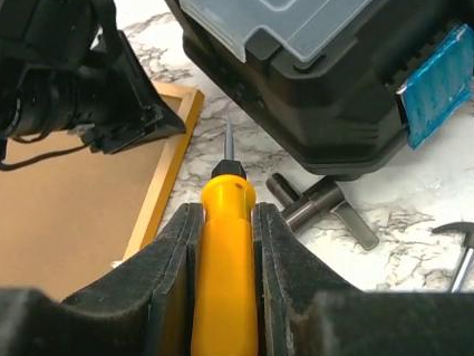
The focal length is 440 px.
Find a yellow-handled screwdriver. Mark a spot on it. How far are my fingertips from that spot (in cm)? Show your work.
Where the fingertips would meet: pixel (231, 215), depth ≈ 14.9 cm
Yellow-handled screwdriver: pixel (225, 339), depth ≈ 9.1 cm
Ahead = object depth − fingertip depth = 9.1 − 14.9 = -5.8 cm
Right of the fingertips ≈ 0.1 cm
Down from the fingertips ≈ 1.8 cm
Total distance = √(ahead² + right² + down²) = √((-5.8)² + 0.1² + 1.8²) = 6.1 cm
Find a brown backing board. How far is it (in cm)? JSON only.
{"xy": [47, 224], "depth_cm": 50.7}
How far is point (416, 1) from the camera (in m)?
0.254
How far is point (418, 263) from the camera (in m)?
0.382
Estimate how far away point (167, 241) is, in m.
0.106
